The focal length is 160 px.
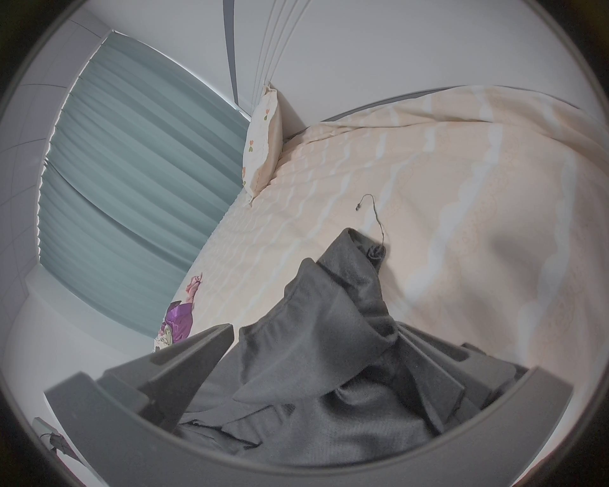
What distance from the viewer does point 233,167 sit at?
1375 millimetres

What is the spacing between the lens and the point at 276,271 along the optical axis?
0.234 meters

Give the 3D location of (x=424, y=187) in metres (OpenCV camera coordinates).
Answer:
(0.106, -0.050, 0.120)

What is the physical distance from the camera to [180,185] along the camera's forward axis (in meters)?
1.236

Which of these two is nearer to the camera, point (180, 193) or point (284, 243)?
point (284, 243)

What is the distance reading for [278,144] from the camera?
56.3 centimetres

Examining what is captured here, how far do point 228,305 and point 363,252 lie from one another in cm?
27.9

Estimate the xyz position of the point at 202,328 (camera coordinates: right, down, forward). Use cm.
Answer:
(-25.8, 21.4, 34.6)

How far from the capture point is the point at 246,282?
28.5 centimetres

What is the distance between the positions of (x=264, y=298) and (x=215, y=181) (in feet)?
4.987

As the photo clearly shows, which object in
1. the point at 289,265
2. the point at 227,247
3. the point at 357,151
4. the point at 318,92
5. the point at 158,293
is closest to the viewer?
the point at 289,265

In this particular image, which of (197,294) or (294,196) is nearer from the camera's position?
(294,196)

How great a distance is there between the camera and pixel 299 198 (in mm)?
312

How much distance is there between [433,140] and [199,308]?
647 mm

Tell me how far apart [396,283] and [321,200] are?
0.173m

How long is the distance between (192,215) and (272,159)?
1.283 m

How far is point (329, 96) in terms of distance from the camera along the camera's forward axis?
31.8 cm

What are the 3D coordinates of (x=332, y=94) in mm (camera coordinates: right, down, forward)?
(68, -357, 305)

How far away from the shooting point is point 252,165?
0.551 m

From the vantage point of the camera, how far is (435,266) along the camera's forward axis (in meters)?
0.093

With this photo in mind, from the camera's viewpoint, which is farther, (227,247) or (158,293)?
(158,293)

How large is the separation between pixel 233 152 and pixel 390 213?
1593 millimetres

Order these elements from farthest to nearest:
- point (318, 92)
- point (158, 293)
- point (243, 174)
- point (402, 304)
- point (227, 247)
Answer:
1. point (158, 293)
2. point (243, 174)
3. point (227, 247)
4. point (318, 92)
5. point (402, 304)
